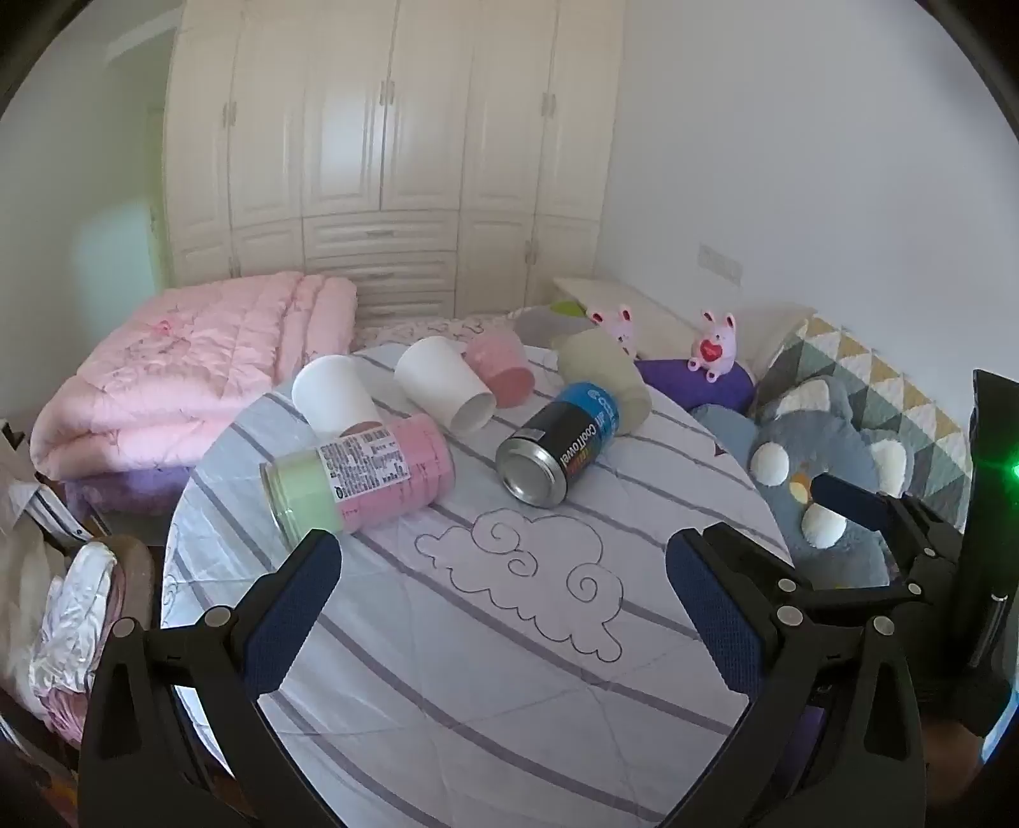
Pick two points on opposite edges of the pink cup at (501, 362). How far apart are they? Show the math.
True size ≈ 8.5 cm
Endpoints: (481, 334), (526, 397)
Apparent size = √((526 - 481)² + (397 - 334)²) = 77 px
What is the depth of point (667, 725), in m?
0.16
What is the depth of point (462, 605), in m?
0.23
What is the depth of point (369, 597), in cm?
22.4
